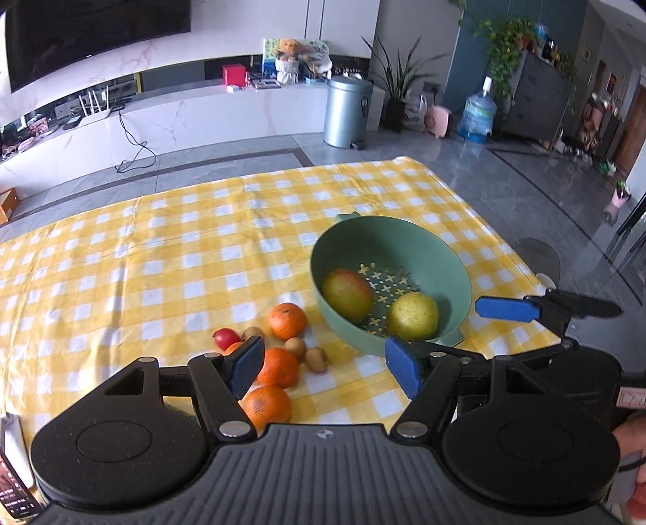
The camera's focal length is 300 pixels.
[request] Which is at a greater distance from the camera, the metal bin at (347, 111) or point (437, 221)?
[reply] metal bin at (347, 111)
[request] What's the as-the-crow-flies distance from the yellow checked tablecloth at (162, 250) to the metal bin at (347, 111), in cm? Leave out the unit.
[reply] 140.5
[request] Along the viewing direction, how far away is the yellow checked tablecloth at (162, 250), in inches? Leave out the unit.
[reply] 16.9
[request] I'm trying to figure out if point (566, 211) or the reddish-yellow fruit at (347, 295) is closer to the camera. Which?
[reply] reddish-yellow fruit at (347, 295)
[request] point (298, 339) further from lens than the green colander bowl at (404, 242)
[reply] no
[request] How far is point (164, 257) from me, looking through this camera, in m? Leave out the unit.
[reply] 0.421
